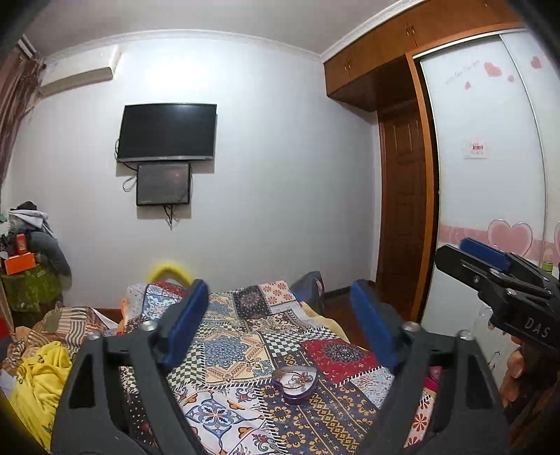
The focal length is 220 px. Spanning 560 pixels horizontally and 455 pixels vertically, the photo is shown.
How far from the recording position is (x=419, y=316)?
42.76 inches

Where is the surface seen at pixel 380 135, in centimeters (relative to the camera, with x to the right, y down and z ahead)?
(109.5, -99.6, 202.9)

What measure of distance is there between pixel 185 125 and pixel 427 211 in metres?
1.657

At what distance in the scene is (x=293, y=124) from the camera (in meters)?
1.705

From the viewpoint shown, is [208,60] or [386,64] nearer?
[386,64]

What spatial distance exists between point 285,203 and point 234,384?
1.481 meters

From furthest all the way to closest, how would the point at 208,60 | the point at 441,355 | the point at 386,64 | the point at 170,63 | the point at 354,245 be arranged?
the point at 354,245 → the point at 208,60 → the point at 170,63 → the point at 386,64 → the point at 441,355

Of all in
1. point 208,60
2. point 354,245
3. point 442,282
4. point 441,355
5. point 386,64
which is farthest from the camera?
point 354,245

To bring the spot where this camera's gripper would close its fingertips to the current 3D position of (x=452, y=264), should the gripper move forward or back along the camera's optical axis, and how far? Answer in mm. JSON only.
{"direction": "back", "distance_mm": 27}

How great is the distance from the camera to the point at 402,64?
1049mm

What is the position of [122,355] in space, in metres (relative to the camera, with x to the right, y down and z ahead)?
(-0.069, 0.056, 0.062)

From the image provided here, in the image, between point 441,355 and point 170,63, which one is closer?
point 441,355

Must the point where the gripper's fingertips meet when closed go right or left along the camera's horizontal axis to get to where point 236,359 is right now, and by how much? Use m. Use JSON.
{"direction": "left", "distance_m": 0.111}

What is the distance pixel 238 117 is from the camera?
1505mm

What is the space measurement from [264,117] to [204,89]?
0.549m

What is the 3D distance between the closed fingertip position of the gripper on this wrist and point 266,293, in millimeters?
865

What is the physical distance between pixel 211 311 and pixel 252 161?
1.177 meters

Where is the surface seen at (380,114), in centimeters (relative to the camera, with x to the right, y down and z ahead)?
(111.3, -124.2, 197.0)

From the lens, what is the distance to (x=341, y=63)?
5.029ft

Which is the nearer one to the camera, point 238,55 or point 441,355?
point 441,355

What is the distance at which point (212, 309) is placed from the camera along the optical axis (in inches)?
32.20

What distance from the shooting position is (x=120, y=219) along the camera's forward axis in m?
1.222

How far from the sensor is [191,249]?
147.1 centimetres

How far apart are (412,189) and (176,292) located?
2024 millimetres

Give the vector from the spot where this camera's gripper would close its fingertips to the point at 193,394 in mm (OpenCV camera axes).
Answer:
(-173, 299, 173)

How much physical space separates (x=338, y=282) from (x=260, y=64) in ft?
7.333

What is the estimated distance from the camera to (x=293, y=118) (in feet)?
5.564
